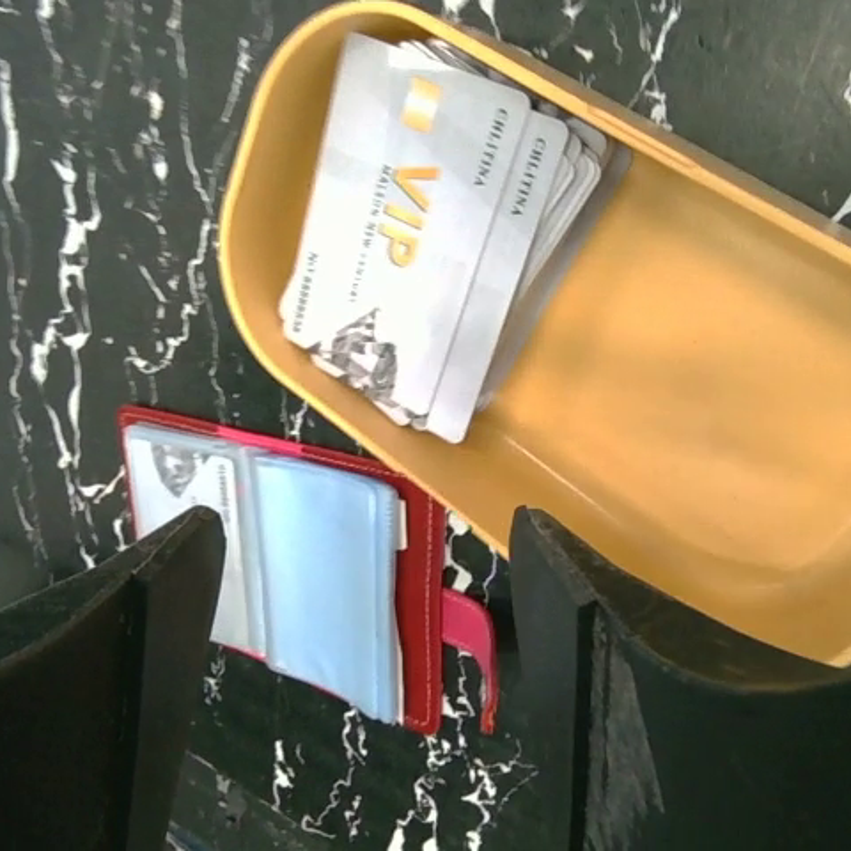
The sideways direction that takes the gripper toward the orange tray near [747, 417] is right.
Sideways direction for the white credit card near [543, 142] to reach alignment with the gripper, in image terms: left.
Sliding the white credit card near [543, 142] over to the orange tray near [747, 417] would move it in the image in this vertical direction: down.
